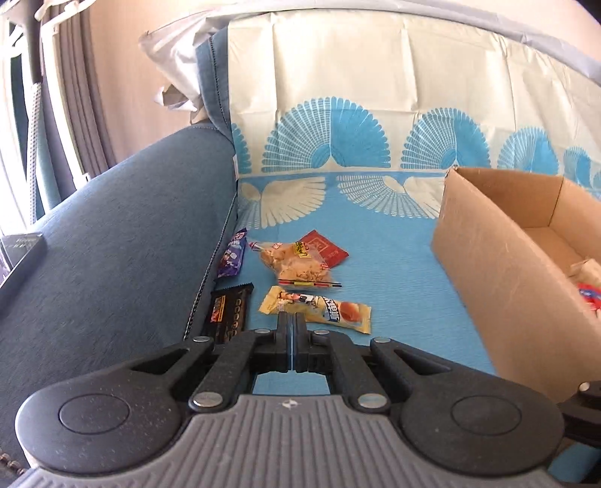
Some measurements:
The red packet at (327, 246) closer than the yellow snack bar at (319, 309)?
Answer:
no
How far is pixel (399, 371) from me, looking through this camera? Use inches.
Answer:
2.8in
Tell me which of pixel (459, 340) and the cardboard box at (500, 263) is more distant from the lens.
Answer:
pixel (459, 340)
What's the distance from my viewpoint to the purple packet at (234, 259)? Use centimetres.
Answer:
38.5cm
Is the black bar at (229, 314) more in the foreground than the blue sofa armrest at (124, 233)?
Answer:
no
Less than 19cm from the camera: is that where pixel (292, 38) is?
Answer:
no
